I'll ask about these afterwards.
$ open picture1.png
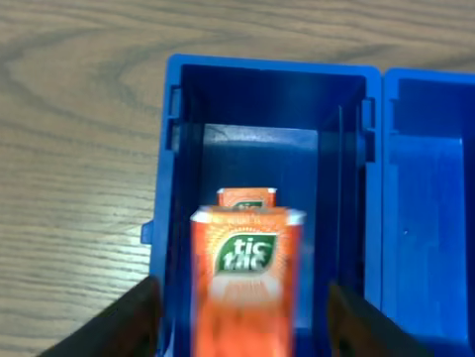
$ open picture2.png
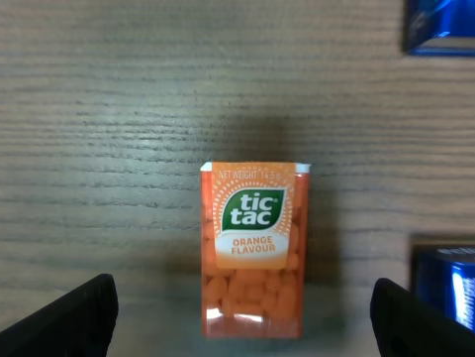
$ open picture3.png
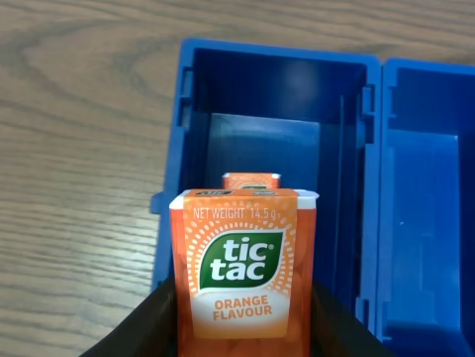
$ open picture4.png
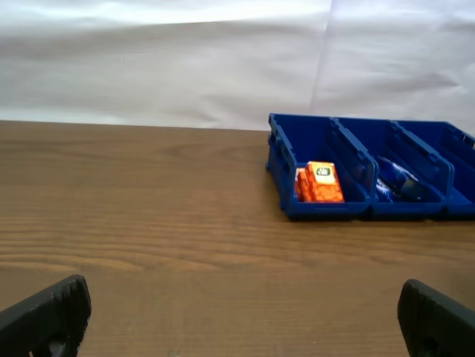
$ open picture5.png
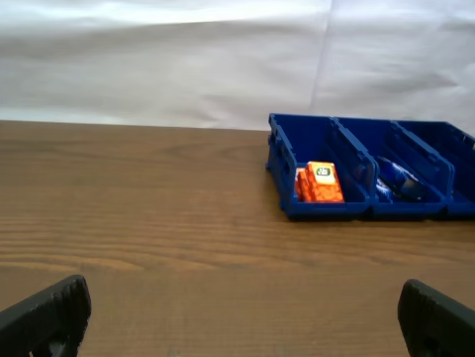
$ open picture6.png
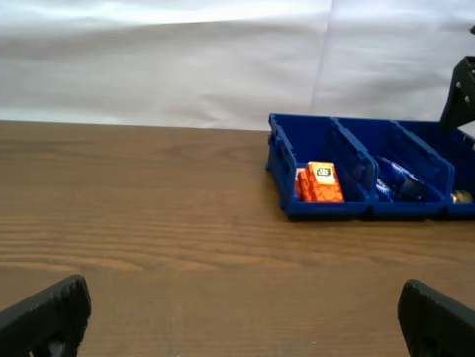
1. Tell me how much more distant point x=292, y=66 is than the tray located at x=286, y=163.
16.6 centimeters
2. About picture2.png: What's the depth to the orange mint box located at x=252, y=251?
9.7 centimeters
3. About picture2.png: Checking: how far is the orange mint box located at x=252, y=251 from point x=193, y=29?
8.5 centimeters
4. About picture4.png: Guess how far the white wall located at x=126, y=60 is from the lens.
53.3 centimeters
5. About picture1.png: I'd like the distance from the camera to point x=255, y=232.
11.3 centimeters
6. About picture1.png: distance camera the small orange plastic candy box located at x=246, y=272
11.2 centimeters
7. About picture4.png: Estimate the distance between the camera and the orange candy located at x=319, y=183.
39.7 centimeters
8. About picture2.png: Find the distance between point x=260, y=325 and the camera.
9.9 centimeters
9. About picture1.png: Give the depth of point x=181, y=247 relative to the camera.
16.0 centimeters
